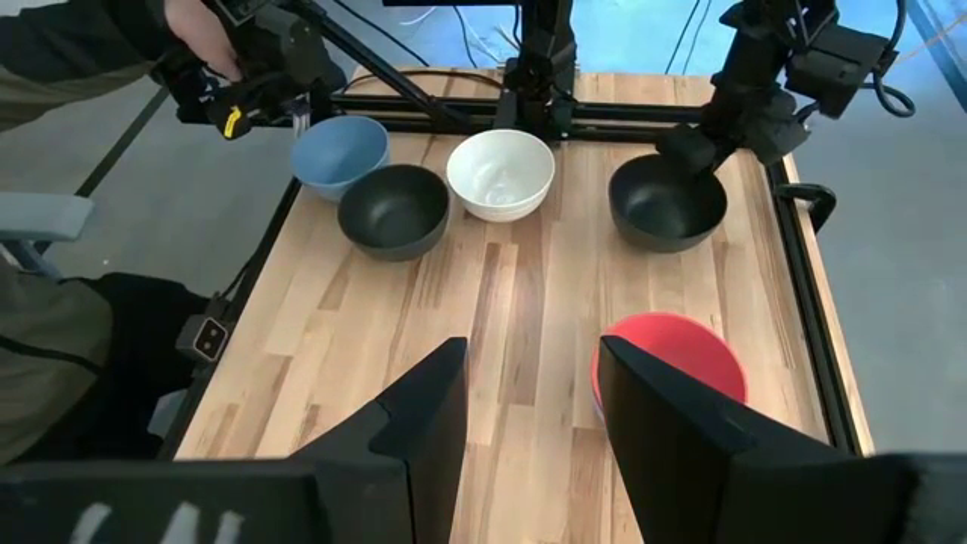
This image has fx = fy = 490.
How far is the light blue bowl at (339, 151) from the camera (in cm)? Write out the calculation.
Real span ≈ 14.6 cm
Opposite edges: (301, 181), (376, 123)
Span in pixels = √((376 - 301)² + (181 - 123)²) = 95 px
Distance from the camera = focal length × real span / span in pixels = 490 × 14.6 / 95 = 75.3 cm
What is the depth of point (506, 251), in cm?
69.7
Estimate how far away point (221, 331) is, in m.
0.626
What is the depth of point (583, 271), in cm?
67.2
